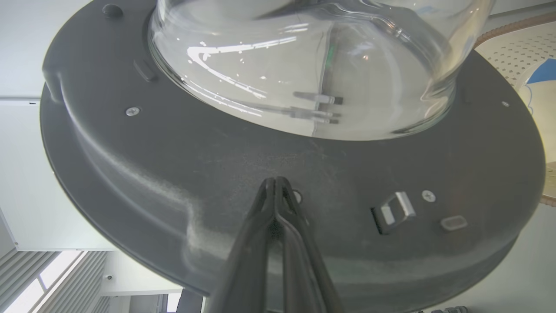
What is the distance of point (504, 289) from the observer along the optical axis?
395 millimetres

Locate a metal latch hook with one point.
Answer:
(396, 211)

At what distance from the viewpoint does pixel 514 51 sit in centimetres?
32.1
